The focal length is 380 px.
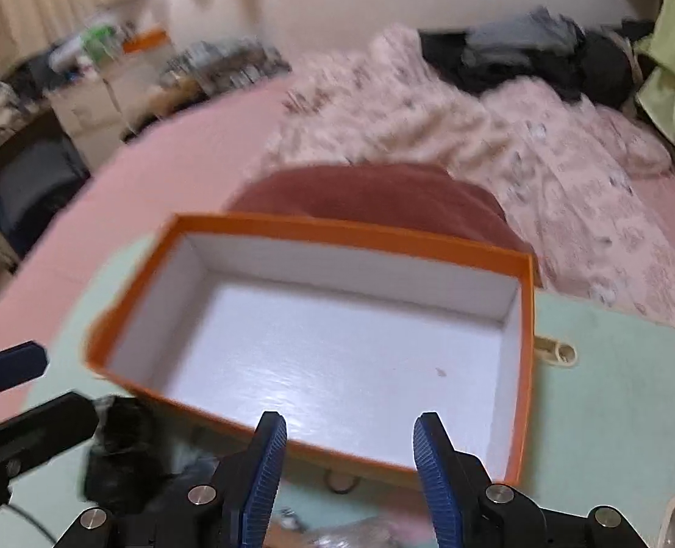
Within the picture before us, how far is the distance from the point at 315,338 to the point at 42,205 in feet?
5.181

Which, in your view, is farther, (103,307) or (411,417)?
(103,307)

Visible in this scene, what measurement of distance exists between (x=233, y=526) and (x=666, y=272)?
521mm

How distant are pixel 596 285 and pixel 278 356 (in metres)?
0.360

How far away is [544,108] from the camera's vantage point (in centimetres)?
62.4

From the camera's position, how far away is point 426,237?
0.197 m

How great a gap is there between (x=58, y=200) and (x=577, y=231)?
1697mm

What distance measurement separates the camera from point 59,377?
0.800 feet

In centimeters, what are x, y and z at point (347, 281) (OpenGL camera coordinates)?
(0.6, -0.5, -24.4)

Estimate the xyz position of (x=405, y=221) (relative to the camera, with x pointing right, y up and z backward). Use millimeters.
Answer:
(54, 43, -298)

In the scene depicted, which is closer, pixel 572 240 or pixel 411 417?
pixel 411 417

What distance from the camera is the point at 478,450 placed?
6.92 inches

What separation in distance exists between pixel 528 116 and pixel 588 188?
23.8 cm

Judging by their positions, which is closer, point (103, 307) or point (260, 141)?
point (103, 307)

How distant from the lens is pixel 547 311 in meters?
0.230

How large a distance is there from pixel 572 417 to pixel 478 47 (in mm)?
877

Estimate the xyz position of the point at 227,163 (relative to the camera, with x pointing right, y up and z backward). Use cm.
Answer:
(-24.1, 24.8, -78.0)

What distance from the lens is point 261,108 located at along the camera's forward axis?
987 mm

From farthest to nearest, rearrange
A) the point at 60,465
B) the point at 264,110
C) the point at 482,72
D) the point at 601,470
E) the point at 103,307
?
the point at 264,110 > the point at 482,72 > the point at 103,307 > the point at 60,465 > the point at 601,470

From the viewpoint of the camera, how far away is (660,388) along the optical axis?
0.178 m

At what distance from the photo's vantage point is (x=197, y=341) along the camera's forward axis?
253mm

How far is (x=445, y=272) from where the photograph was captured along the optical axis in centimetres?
20.9

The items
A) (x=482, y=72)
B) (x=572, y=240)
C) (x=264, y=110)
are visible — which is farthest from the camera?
(x=264, y=110)
